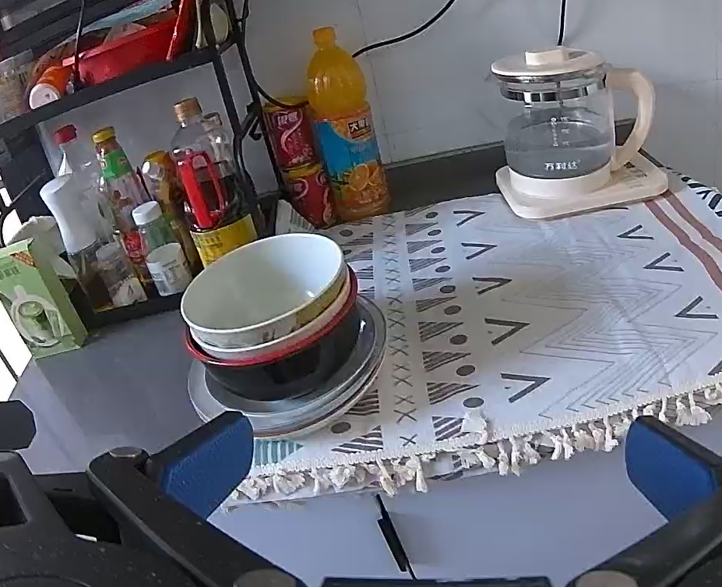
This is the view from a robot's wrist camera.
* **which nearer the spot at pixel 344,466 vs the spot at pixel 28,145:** the spot at pixel 344,466
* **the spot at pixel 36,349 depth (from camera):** 29.2 in
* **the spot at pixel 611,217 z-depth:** 26.6 in
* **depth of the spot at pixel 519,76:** 25.2 in
